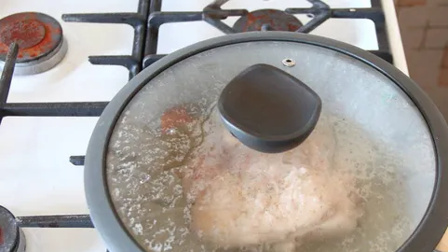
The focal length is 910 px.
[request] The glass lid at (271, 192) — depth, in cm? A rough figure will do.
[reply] About 68 cm.
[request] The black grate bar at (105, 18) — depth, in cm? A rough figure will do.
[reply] About 91 cm.
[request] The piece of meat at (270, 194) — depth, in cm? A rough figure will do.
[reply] About 68 cm.
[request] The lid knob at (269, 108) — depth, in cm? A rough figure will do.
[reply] About 66 cm.
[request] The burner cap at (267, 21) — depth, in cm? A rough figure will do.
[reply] About 92 cm.
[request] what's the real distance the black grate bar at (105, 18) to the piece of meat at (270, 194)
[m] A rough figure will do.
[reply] About 0.34 m.
